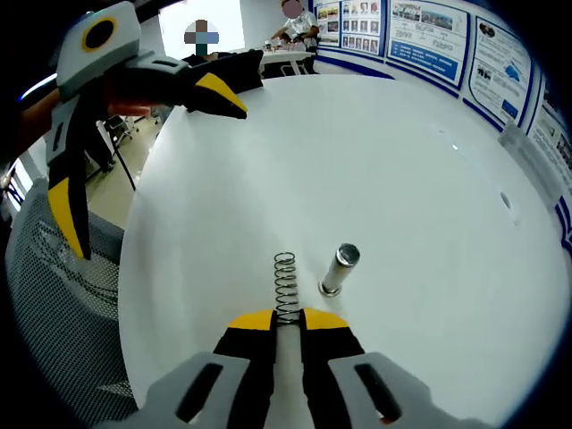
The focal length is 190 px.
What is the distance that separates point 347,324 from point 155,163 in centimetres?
34.4

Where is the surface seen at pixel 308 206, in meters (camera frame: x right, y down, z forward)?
(0.018, -0.014, 0.174)

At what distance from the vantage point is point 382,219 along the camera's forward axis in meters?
0.161

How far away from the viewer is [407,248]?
0.143 metres

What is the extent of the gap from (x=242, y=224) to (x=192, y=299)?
0.079m

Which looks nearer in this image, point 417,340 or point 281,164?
point 417,340

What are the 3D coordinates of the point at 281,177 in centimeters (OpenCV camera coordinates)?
(-0.8, -4.7, 19.9)

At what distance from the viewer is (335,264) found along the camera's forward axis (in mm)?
87

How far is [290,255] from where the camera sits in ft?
0.483

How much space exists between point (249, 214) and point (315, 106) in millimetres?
278

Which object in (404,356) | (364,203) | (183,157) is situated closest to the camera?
(404,356)

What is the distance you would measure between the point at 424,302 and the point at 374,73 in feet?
10.640

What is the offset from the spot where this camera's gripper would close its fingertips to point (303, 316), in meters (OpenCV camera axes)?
(0.004, -0.007, -0.026)

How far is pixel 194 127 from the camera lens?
12.28 inches

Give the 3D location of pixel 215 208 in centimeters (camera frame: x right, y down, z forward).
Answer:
(-7.4, -1.3, 17.9)

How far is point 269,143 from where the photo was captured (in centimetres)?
24.2

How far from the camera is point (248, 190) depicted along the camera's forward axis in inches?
7.52

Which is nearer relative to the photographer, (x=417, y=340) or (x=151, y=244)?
(x=417, y=340)

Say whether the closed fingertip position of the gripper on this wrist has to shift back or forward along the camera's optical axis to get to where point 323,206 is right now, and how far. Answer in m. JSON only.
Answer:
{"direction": "forward", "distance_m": 0.048}

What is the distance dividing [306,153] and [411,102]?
471mm

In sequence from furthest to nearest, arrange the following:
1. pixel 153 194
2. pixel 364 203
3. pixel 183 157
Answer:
1. pixel 183 157
2. pixel 153 194
3. pixel 364 203

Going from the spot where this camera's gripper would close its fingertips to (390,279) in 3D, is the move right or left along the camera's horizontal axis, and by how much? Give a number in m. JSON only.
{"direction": "right", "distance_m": 0.075}

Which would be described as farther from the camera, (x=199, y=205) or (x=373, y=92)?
(x=373, y=92)

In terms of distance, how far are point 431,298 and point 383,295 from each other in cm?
4.7

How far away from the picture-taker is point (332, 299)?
125 mm

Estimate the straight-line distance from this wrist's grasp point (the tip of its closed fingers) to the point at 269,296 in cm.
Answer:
2.0

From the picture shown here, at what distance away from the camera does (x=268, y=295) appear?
0.129 meters
